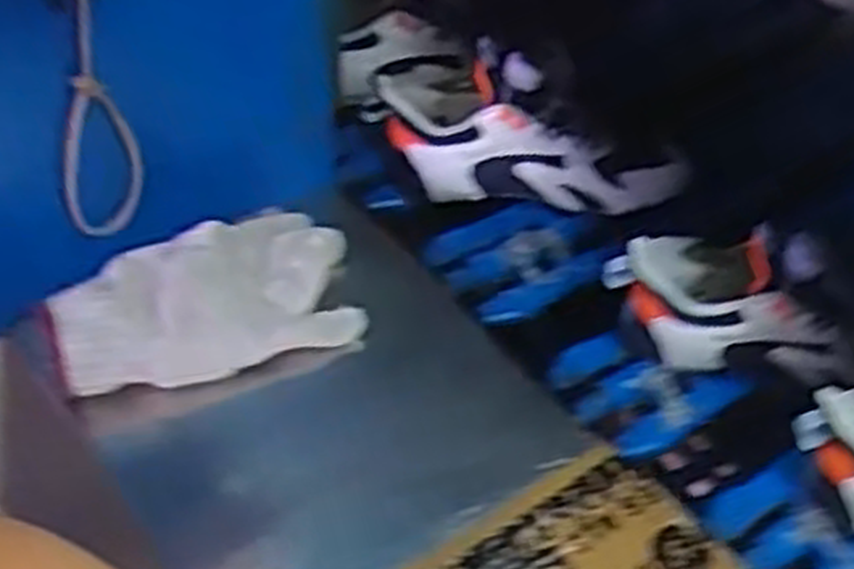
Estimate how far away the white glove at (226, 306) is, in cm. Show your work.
Endpoints: (47, 331), (345, 253)
True span ~ 18.9 cm
Span in pixels = sqrt((345 - 47)**2 + (331 - 253)**2) = 308 px
Focal length ~ 1110 px
Distance from the camera = focal length * true span / span in pixels = 1110 * 18.9 / 308 = 68.1 cm
